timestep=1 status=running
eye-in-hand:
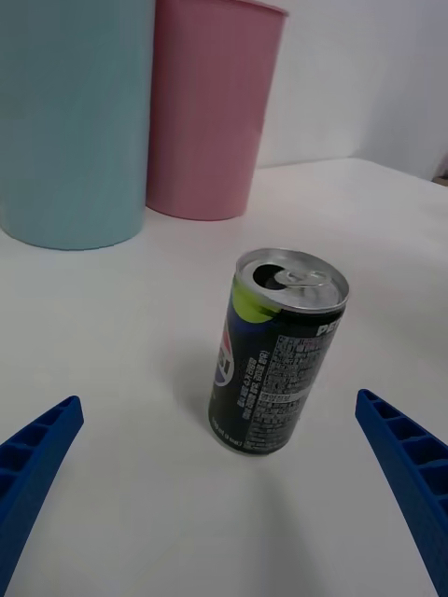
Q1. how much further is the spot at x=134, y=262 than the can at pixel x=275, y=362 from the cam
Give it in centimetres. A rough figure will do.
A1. approximately 19 centimeters

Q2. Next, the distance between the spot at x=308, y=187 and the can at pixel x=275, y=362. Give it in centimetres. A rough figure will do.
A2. approximately 55 centimeters

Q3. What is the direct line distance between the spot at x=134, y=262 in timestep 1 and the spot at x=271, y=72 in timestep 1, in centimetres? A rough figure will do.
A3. approximately 26 centimeters

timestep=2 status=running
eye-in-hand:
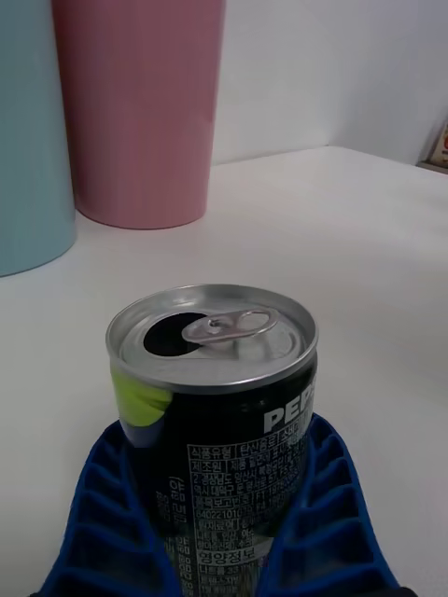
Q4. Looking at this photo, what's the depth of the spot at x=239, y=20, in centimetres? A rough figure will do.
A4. approximately 51 centimeters

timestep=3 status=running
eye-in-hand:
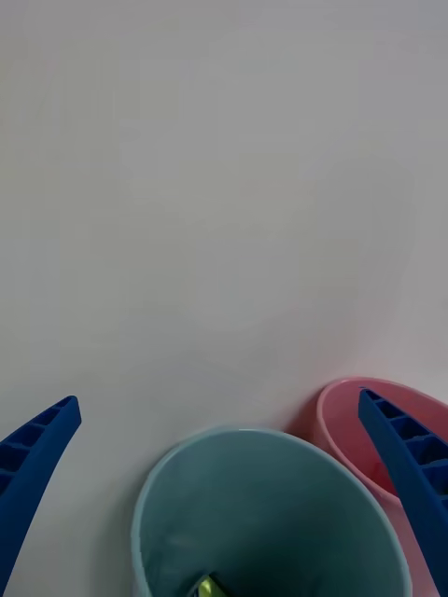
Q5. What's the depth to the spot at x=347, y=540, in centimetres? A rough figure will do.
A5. approximately 26 centimeters

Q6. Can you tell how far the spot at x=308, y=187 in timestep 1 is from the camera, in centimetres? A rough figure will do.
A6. approximately 64 centimeters

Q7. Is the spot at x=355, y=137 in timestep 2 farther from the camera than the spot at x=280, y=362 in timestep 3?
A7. yep

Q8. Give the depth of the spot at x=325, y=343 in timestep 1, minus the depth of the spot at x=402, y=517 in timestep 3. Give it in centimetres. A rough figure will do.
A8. -10 centimeters

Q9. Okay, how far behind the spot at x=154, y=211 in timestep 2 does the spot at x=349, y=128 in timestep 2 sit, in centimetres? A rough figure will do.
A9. approximately 47 centimeters

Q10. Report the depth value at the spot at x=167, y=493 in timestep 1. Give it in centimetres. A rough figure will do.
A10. approximately 18 centimeters

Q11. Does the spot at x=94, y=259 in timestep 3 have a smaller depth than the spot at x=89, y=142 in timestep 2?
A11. yep

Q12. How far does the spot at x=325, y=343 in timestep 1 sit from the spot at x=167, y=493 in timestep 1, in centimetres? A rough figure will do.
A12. approximately 11 centimeters

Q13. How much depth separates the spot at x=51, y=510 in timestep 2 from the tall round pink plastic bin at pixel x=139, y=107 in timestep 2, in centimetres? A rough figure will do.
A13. approximately 16 centimeters

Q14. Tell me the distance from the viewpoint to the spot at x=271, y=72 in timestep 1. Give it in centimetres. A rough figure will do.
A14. approximately 40 centimeters

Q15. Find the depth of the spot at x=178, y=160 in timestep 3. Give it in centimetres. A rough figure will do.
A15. approximately 18 centimeters

